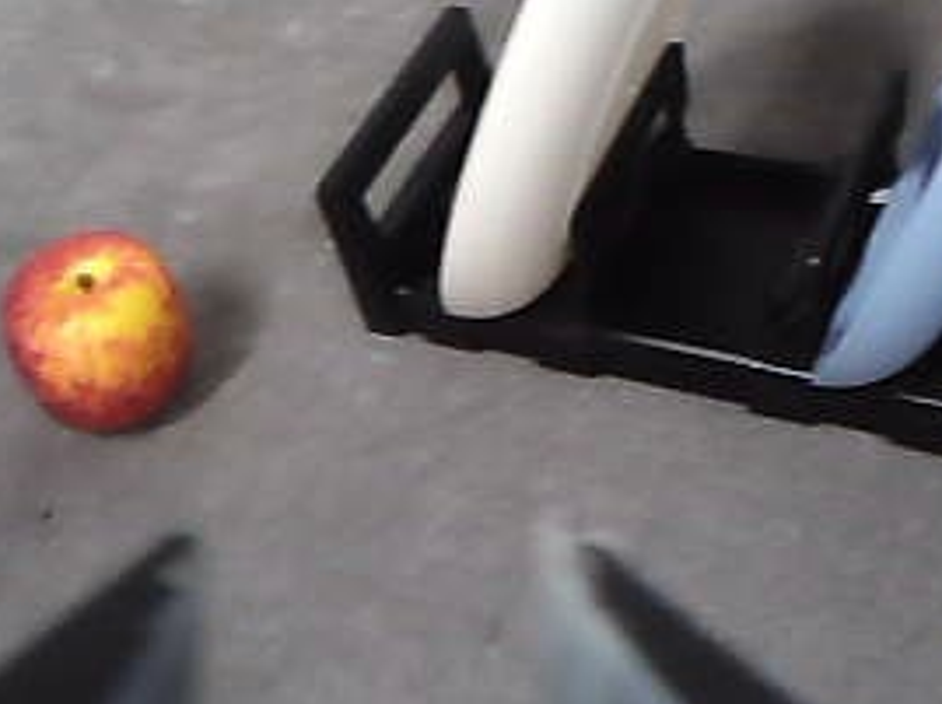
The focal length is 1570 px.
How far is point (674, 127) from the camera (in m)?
0.621
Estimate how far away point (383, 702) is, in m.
0.516
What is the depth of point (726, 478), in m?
0.544
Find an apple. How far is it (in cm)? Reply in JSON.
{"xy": [96, 316], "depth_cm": 59.2}
